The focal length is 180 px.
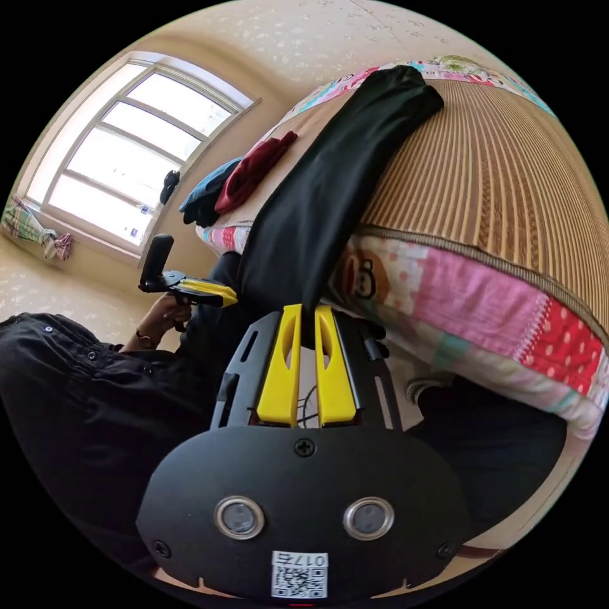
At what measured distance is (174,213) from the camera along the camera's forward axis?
1.04 meters

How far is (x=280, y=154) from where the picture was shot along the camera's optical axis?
41.1 centimetres

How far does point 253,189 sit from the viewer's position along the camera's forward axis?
0.44 meters

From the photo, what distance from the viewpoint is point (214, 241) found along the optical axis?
0.57 m

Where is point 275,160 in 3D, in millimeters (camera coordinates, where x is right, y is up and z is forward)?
(-92, 449, 416)

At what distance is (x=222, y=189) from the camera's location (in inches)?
19.46

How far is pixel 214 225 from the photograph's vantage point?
599 millimetres

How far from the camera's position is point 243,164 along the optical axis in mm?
387

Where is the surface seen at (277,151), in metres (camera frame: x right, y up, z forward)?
(-0.083, 0.469, 0.399)

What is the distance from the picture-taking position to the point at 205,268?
1372 mm

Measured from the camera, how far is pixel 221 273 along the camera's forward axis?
40.6cm

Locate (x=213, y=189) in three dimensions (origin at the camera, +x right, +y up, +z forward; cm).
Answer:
(-32.8, 43.0, 49.9)
